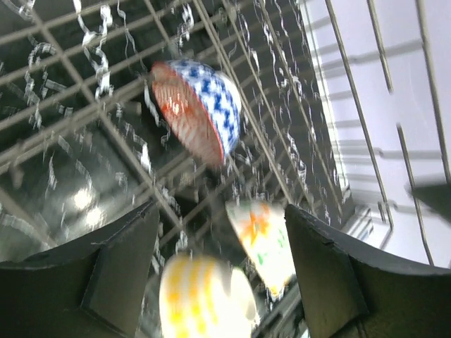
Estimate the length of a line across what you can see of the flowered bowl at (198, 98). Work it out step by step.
Real size ≈ 9.5 cm
Opposite edges: (179, 60), (226, 154)
Size in pixels = sqrt((226 - 179)^2 + (154 - 60)^2) = 105 px
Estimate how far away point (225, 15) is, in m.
0.40
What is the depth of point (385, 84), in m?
0.55
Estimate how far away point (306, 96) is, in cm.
52.7
